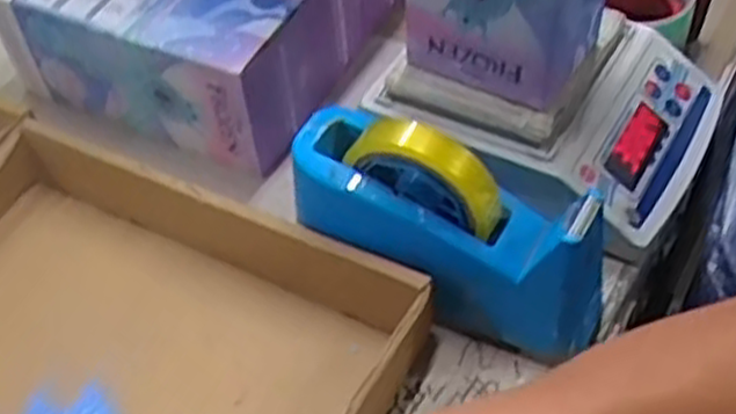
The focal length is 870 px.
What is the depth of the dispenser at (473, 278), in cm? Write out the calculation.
Endpoints: (294, 179), (602, 288)
Actual span: about 19.8 cm
Apparent span = sqrt((602 - 294)^2 + (288 - 179)^2) = 327 px
Distance = focal length * actual span / apparent span = 870 * 19.8 / 327 = 52.7 cm
